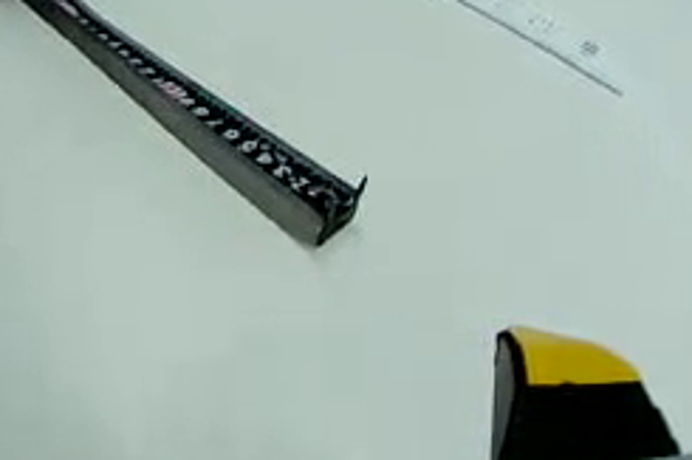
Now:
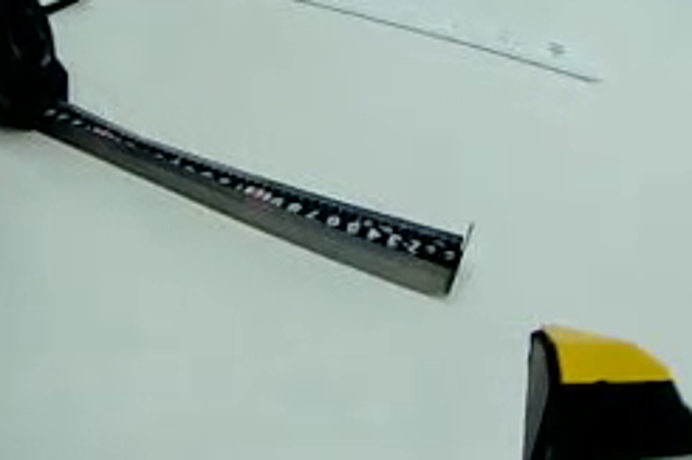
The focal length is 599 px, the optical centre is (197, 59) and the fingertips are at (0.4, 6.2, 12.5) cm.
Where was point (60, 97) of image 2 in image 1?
out of view
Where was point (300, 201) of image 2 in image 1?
[209, 107]
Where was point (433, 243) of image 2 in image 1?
[320, 186]
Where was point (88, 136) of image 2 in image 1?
[54, 8]
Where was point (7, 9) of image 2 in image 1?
out of view
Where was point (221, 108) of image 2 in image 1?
[212, 18]
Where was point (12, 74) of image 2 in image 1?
out of view
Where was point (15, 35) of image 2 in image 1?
out of view
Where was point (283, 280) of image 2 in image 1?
[178, 188]
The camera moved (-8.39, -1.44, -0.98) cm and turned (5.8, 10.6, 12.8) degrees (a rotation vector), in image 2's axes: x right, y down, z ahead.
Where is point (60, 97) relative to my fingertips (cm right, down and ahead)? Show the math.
In image 1: out of view, so can't triangulate
Depth ≈ 35.6 cm
Right of the camera ≈ -8.3 cm
Down from the camera ≈ 2.3 cm
Offset = (right, down, depth) - fingertips = (-8.3, 2.3, 35.6) - (0.4, 6.2, 12.5) = (-8.7, -3.9, 23.1) cm
Between the fingers? no
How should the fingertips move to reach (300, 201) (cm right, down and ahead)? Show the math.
In image 1: (209, 107)
Lens distortion: small
Corrected for the turn = (209, 107) rotated by (-5.8, -10.6, -12.8) degrees = (115, 178)
Parallax in x = 115 - 300 = -185 px
Pixels from centre = 115 - 197 = -82 px
Depth = (focal length * move right - pixels from centre * move ahead) / parallax = (599 * (-8.39) - (-82) * (-0.98)) / (-185) = (-5025.61 - 80.36) / (-185) = -5105.97 / (-185) = 27.6 cm
Right of the camera ≈ 4.9 cm
Down from the camera ≈ 6.8 cm
Offset = (right, down, depth) - fingertips = (4.9, 6.8, 27.6) - (0.4, 6.2, 12.5) = (4.5, 0.6, 15.1) cm
Between the fingers? no
